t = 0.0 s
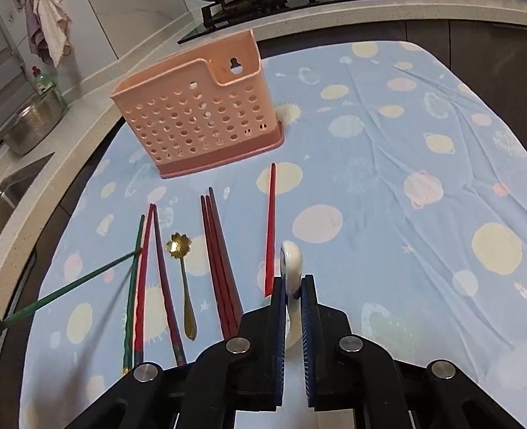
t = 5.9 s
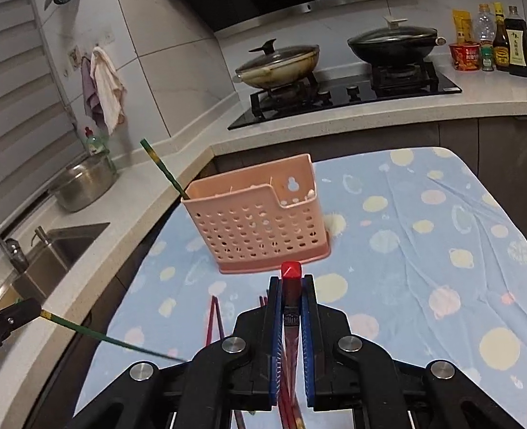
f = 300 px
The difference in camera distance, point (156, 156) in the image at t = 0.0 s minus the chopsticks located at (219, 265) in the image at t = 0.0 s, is 10.7 cm.
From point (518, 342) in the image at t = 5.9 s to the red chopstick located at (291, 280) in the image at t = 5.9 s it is 30.6 cm.
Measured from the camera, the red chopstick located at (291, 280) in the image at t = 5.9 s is 11.2 cm away.
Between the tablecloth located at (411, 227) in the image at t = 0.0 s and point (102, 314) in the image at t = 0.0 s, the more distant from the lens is point (102, 314) in the image at t = 0.0 s.
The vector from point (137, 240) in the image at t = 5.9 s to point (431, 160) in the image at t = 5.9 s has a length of 65.9 cm.
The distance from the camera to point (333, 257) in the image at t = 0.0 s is 25.1 cm.
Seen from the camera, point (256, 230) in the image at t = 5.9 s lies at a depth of 42.3 cm.
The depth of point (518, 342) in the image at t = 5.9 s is 21.4 cm.
